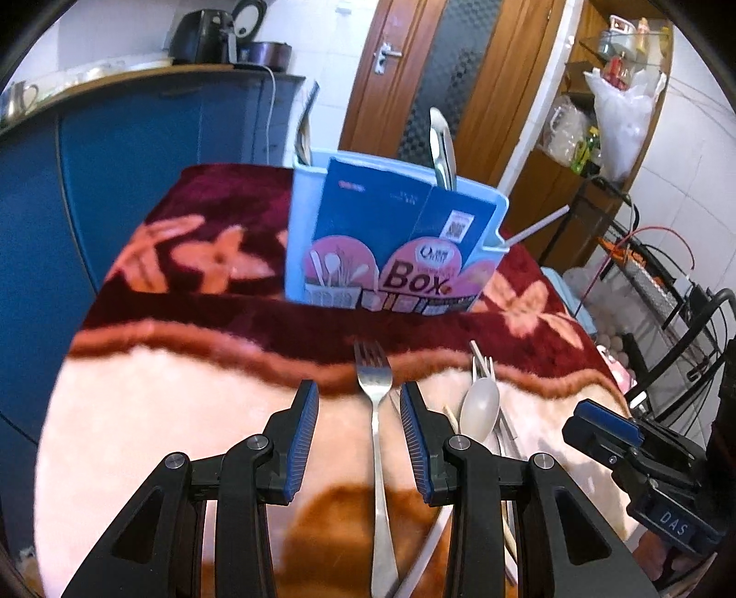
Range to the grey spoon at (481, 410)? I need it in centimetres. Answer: Maybe 18.1 cm.
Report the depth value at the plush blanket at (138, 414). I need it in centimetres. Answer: Its depth is about 12.6 cm.
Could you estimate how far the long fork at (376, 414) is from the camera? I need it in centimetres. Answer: The depth is 16.6 cm.
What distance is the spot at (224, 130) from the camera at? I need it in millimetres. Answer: That's 730 mm.
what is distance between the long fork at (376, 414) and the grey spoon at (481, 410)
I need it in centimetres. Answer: Close to 7.8 cm.
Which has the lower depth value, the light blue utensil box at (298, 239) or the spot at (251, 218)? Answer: The light blue utensil box at (298, 239) sits closer.
